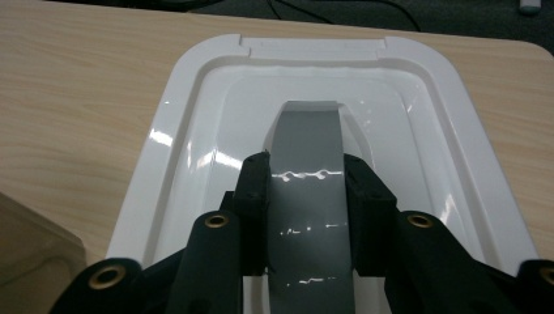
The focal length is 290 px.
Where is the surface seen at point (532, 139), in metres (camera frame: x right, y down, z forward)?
(0.187, -0.013, 0.206)

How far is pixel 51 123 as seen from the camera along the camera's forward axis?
0.286m

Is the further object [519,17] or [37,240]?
[519,17]

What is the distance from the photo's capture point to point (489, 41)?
26.6cm

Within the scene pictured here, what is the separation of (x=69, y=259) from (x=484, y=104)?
325mm

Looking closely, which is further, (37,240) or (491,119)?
(491,119)

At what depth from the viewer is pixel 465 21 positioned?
3.989ft

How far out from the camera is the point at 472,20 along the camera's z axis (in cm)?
121.4

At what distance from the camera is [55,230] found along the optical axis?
178 millimetres

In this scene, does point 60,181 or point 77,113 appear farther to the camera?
point 77,113

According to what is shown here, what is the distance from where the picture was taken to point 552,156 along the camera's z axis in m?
0.198

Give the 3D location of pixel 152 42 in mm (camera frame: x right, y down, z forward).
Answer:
(-150, -138, 341)

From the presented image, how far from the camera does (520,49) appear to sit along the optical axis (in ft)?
0.839

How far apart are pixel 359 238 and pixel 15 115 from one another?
1.251 ft

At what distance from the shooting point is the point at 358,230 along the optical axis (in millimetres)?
75

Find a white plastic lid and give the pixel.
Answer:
(183, 131)

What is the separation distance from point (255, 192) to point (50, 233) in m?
0.169

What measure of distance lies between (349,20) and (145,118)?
1.323 metres
